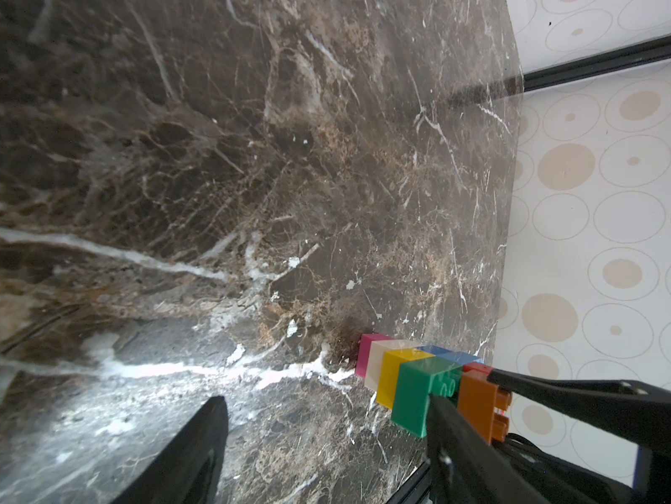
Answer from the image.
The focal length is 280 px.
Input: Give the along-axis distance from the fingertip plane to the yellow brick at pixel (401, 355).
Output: 7.2 cm.
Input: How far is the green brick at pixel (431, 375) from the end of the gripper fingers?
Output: 8.9 cm.
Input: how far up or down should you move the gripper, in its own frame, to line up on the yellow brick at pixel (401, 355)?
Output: Down by 5.1 cm.
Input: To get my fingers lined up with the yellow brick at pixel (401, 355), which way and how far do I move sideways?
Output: Right by 4.9 cm.
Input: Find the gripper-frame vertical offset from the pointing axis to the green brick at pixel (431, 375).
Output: Down by 4.2 cm.
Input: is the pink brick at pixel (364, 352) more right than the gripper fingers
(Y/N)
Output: Y.
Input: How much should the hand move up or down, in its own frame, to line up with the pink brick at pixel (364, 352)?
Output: Down by 7.9 cm.
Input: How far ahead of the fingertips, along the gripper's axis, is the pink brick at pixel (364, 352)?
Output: 10.3 cm.
